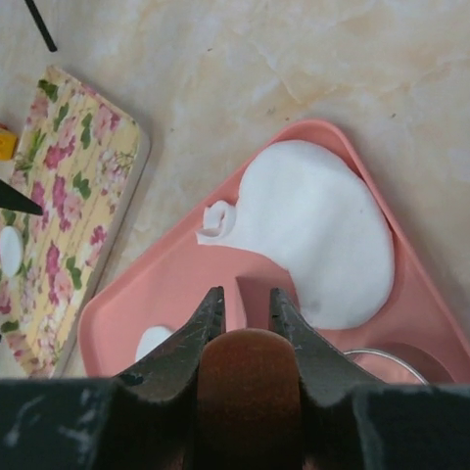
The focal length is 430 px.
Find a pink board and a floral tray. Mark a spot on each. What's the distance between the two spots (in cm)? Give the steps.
Pink board: at (152, 298), depth: about 35.0 cm
Floral tray: at (82, 144), depth: about 42.6 cm
Offset in the image plane: about 17.1 cm
Depth offset = 42.6 - 35.0 = 7.6 cm
Distance = sqrt(offset in the image plane^2 + depth offset^2) = sqrt(17.1^2 + 7.6^2) = 18.7 cm
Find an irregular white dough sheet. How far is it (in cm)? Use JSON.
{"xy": [305, 219], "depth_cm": 25.1}
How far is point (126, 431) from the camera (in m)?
0.043
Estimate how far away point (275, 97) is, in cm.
29.0
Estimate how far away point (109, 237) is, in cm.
37.7
